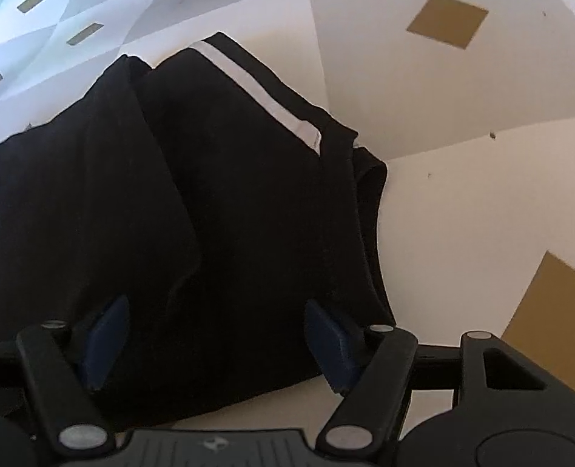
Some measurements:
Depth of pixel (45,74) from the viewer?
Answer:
387 mm.
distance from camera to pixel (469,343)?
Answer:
90 mm.
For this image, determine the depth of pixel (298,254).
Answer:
157 mm.
